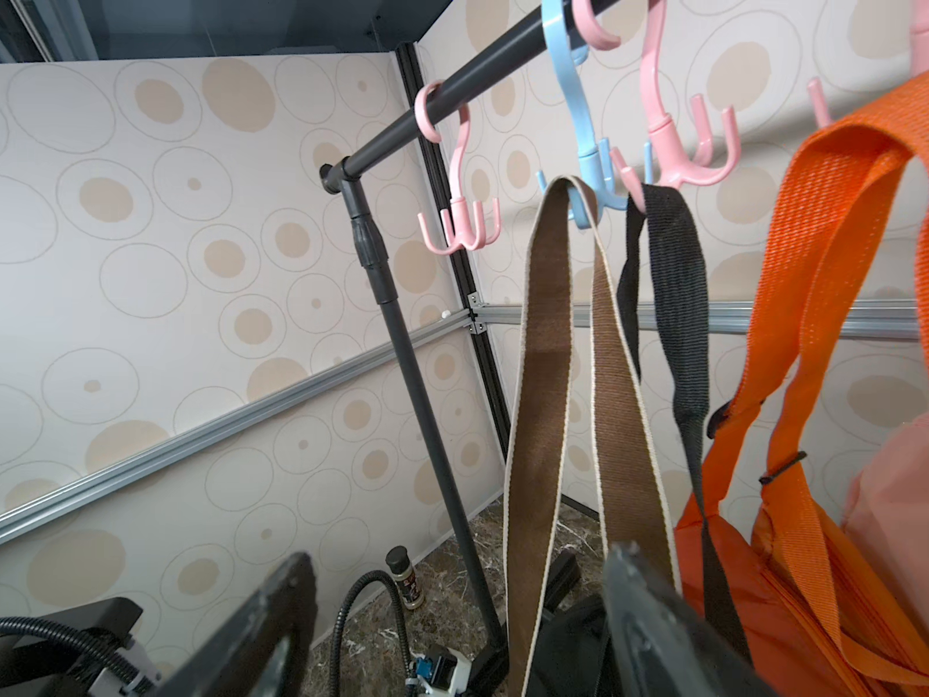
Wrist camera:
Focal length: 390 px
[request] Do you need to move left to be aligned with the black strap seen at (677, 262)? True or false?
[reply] False.
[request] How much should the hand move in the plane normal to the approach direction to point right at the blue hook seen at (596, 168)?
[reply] 76 mm to the right / 73 mm up.
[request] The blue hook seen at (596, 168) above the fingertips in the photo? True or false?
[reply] True.
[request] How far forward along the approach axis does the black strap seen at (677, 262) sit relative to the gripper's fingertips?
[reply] 127 mm.
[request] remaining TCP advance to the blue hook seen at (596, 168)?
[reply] 181 mm.
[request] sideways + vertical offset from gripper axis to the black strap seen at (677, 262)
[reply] 106 mm to the right / 36 mm up.
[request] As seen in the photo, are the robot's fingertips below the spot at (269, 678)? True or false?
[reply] False.
